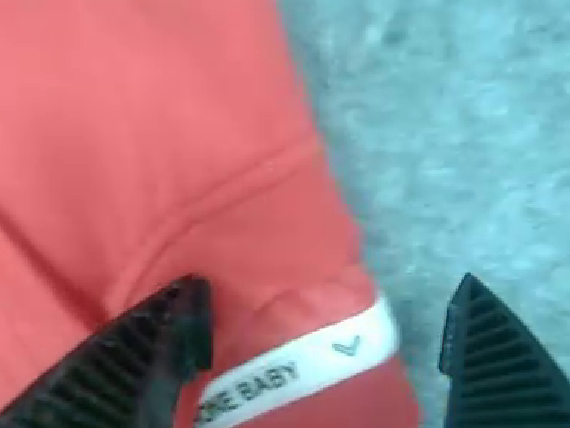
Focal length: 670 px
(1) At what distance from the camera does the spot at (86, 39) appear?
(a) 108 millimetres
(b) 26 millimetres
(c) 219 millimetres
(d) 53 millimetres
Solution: a
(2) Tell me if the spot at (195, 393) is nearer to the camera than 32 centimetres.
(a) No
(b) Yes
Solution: b
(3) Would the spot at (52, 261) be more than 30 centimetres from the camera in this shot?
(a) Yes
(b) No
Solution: b
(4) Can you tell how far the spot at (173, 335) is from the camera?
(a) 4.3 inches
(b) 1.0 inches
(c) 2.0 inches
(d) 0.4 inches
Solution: a
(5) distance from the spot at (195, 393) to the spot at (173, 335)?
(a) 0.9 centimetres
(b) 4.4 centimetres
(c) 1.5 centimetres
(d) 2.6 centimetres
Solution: d
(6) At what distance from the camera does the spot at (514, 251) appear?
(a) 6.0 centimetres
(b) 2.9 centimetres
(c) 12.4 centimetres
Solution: c
